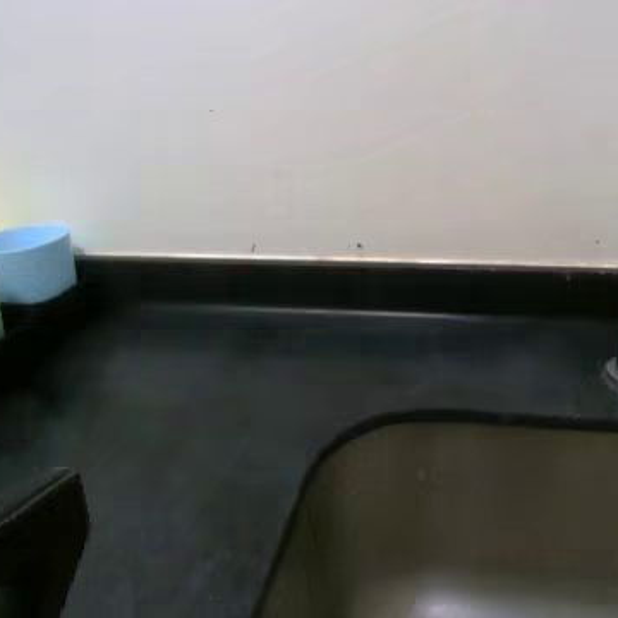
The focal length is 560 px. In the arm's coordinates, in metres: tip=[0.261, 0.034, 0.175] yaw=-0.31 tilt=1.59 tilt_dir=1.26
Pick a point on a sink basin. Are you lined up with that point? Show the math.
Sink basin: pixel (533, 517)
Where the gripper would land if it went straight down: below the picture
Gap right in the picture ≈ 0.100 m
Gap up in the picture ≈ 0.205 m
Picture right, in the arm's axes = (cos(yaw), sin(yaw)) = (cos(-0.31), sin(-0.31)) = (0.952, -0.305)
Picture up, in the arm's axes = (-sin(yaw), cos(yaw)) = (0.305, 0.952)
Move = gap right · picture right + gap up · picture up = 0.100 · (0.952, -0.305) + 0.205 · (0.305, 0.952) = (0.158, 0.165) m
New position = tip + move = (0.261, 0.034) + (0.158, 0.165) = (0.419, 0.199) m
Length of the move = √(0.158² + 0.165²) = 0.228 m
Lined up (within 0.02 m)? 0.228 ≥ 0.02, so no
